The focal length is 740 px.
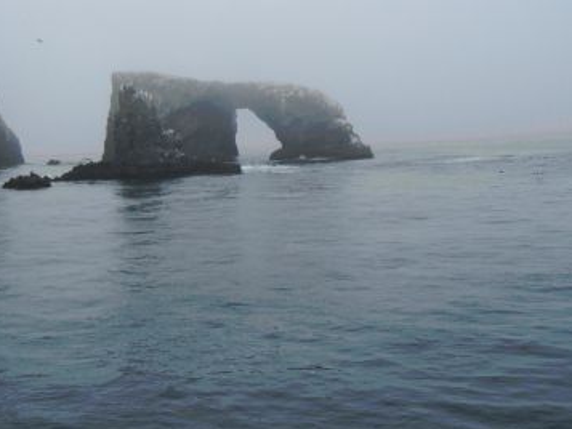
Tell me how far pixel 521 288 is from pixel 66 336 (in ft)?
33.7

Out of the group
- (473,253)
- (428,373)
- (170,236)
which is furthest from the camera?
(170,236)

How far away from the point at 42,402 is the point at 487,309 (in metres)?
9.10

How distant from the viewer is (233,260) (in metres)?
23.8

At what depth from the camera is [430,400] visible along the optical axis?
10.0 m

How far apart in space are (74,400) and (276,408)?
9.46 feet

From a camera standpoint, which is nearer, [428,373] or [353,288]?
[428,373]

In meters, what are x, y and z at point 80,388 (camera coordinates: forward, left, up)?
(10.93, 3.05, -2.58)

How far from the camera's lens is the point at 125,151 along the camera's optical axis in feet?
256

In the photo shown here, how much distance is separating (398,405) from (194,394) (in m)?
2.88

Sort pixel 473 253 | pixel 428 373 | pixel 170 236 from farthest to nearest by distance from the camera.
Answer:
pixel 170 236 → pixel 473 253 → pixel 428 373

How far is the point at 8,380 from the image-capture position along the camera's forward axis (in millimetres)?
11461

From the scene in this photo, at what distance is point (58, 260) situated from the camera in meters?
25.1

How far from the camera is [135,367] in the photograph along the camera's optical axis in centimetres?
1199

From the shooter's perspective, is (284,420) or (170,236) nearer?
(284,420)

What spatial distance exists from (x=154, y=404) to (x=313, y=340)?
390 centimetres

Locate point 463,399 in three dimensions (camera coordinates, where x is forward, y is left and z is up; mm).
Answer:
(10035, -2389, -2488)

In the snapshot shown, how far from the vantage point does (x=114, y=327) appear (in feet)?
49.0

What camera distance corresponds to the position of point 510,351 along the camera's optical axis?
40.0 feet

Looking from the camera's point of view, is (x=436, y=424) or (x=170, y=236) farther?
(x=170, y=236)

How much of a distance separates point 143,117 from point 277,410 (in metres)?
71.0

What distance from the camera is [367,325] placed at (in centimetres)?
1428

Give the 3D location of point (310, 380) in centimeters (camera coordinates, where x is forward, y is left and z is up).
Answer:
(1098, -35, -245)
